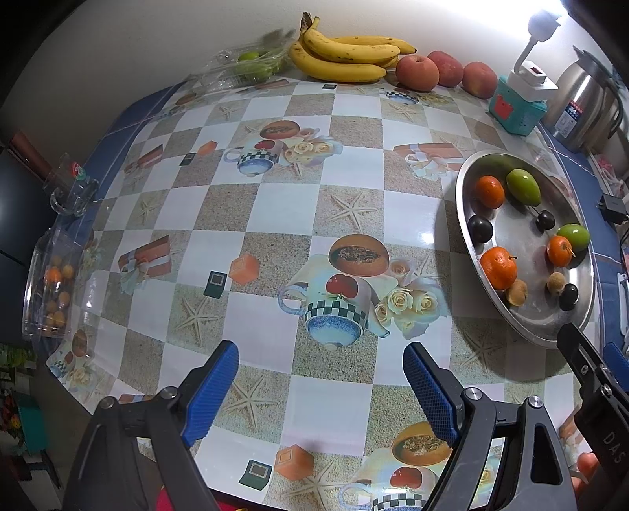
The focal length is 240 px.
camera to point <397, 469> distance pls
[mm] Approximately 145 mm.
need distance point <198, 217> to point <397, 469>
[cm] roughly 31.9 cm
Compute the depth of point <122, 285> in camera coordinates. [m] It's about 0.227 m away.
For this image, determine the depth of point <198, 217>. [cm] I'd say 24.3 cm.
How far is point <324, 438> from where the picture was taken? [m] It's about 0.165 m away.
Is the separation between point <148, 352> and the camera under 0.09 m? no
